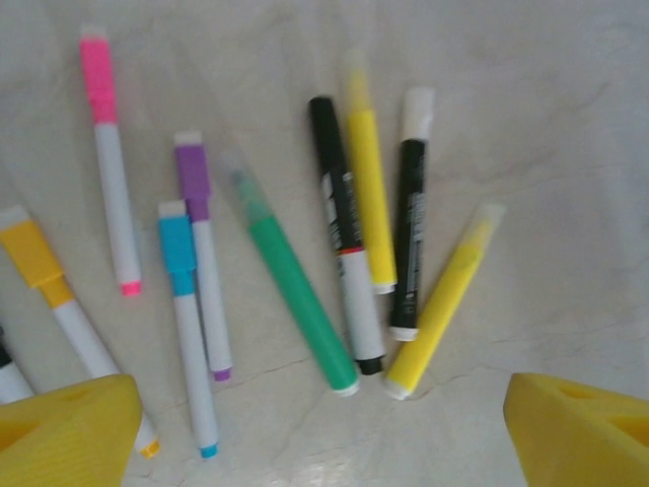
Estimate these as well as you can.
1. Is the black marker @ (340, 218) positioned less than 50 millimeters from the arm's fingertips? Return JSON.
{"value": false}
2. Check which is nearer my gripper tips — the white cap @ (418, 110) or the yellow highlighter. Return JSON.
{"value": "yellow highlighter"}
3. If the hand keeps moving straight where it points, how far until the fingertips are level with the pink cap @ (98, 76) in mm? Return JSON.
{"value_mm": 110}
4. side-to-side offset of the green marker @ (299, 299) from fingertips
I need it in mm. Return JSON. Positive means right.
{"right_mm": -10}
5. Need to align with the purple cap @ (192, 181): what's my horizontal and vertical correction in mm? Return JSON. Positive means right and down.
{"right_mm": -57, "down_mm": -20}
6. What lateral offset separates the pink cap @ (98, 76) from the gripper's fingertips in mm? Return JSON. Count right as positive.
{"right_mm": -92}
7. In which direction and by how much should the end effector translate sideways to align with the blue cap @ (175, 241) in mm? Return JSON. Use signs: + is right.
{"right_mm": -63}
